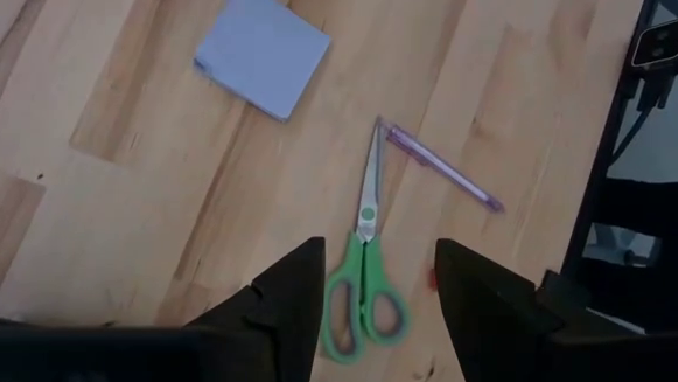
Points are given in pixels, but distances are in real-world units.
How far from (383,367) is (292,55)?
26.5 centimetres

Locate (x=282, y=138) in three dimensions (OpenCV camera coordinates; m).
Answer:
(-0.043, -0.040, 0.293)

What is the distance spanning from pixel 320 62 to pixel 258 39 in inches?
1.96

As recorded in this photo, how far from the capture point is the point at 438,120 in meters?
0.33

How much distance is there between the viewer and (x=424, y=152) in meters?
0.32

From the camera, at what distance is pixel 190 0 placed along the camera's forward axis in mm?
273

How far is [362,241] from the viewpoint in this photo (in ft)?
1.01

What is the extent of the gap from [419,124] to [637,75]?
0.26 metres

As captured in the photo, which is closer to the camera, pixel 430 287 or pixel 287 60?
pixel 287 60

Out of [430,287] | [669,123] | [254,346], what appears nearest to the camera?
[254,346]

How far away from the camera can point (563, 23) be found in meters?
0.37

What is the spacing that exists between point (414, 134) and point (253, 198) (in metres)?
0.14

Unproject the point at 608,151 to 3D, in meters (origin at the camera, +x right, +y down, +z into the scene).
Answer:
(0.284, -0.042, 0.386)

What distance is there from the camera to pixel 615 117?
0.39 meters

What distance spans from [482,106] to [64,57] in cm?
32.6

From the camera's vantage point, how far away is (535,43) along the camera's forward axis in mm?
361

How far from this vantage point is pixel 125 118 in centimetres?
26.2

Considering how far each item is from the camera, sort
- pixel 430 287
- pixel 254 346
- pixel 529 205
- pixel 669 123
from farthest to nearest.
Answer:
pixel 669 123 > pixel 529 205 > pixel 430 287 > pixel 254 346

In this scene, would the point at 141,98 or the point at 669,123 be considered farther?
the point at 669,123

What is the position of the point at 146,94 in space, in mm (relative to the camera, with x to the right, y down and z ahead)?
(-134, -67, 266)

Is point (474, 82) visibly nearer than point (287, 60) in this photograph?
No

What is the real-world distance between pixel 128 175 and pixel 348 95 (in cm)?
17.2

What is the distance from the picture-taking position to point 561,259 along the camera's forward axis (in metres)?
0.37
